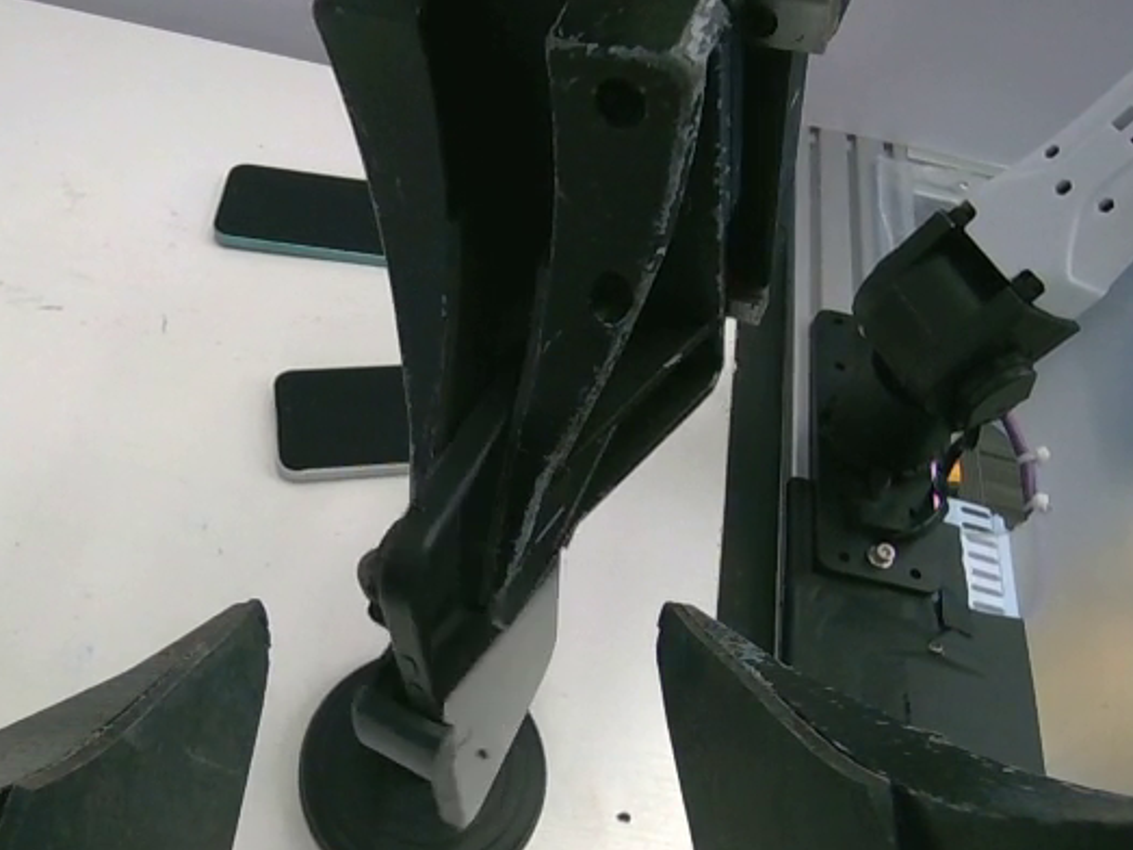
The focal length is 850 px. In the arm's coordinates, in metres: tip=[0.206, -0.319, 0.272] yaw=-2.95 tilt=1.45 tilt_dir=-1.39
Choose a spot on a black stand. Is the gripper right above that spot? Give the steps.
Black stand: at (371, 814)
Going straight down, the gripper lands at: (440, 714)
Gap right in the image ≈ -0.016 m
Gap up in the image ≈ 0.024 m (measured parallel to the ground, though from here the point appears below the landing spot)
Image right, in the arm's axes = (cos(yaw), sin(yaw)) = (cos(-2.95), sin(-2.95)) = (-0.982, -0.190)
Image up, in the arm's axes = (-sin(yaw), cos(yaw)) = (0.190, -0.982)
Move = gap right * image right + gap up * image up = -0.016 * (-0.982, -0.190) + 0.024 * (0.190, -0.982) = (0.020, -0.021) m
New position = tip + move = (0.206, -0.319) + (0.020, -0.021) = (0.226, -0.340) m
Length of the move = sqrt(0.020^2 + (-0.021)^2) = 0.029 m
Lined up (within 0.02 m)? 0.029 >= 0.02, so no
